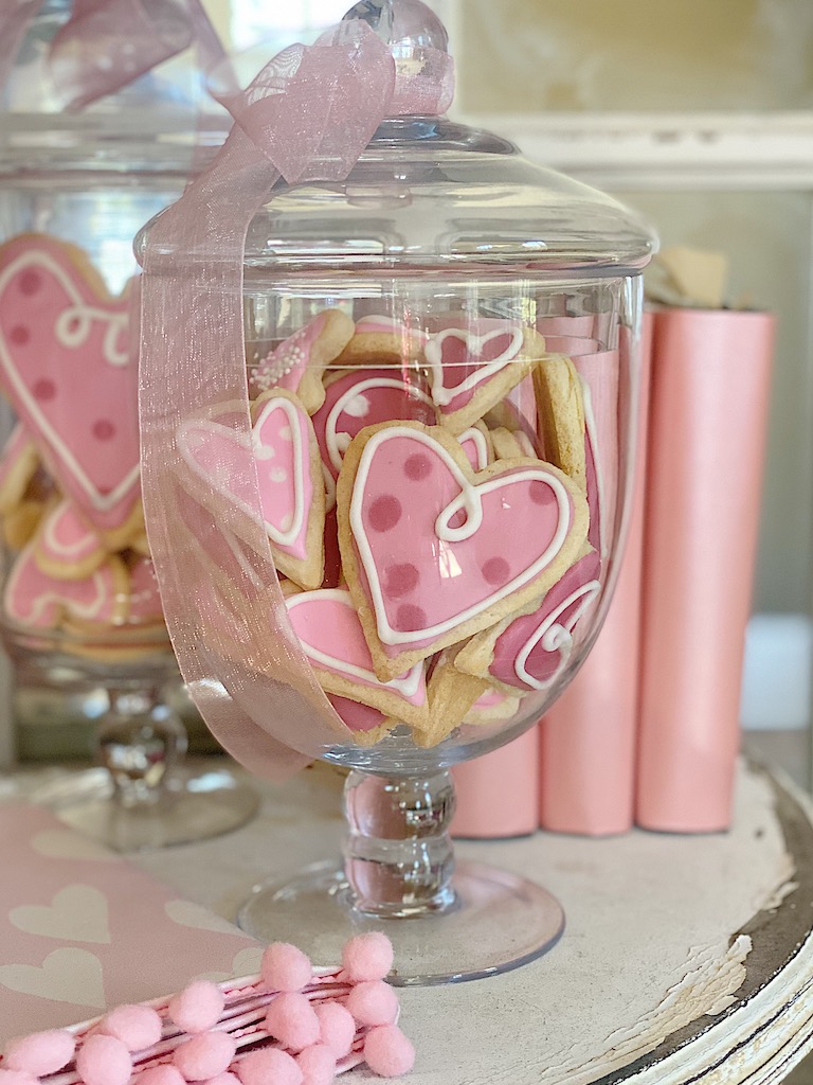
### length the pink cylindrical book @ (x=701, y=556) please
Measure in metres. Digits only.
0.199

### need width of the jar stem @ (x=399, y=843)
Measure in metres. Digits only.
0.036

### The pink cylindrical book @ (x=701, y=556) less wide than 0.02 m?
nope

### How wide does the hand have to open to take the pink iced heart cookie @ (x=446, y=539) (metres)? Digits only.
0.074

